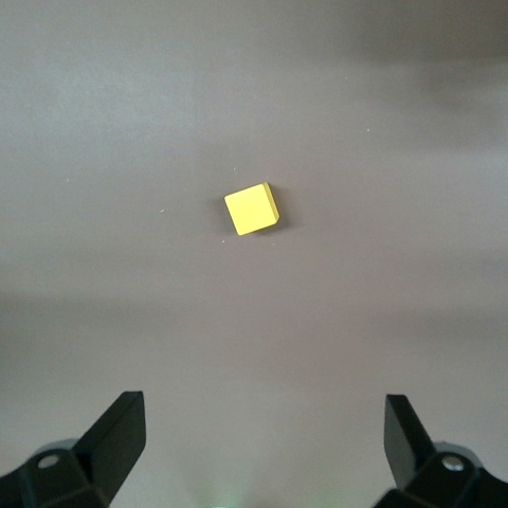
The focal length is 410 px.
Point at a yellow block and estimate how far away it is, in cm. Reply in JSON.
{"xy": [252, 206], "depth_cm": 47.6}
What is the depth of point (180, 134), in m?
0.510
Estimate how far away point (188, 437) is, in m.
0.612
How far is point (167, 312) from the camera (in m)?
0.567
